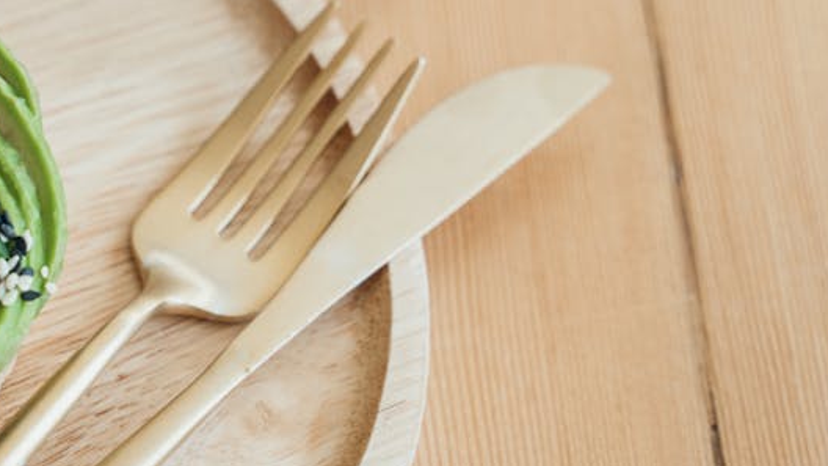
The fork tine near (x=305, y=159) is approximately 0.003 metres in width.
The camera's distance to the fork tine near (x=305, y=159) comes out to 0.423 metres.
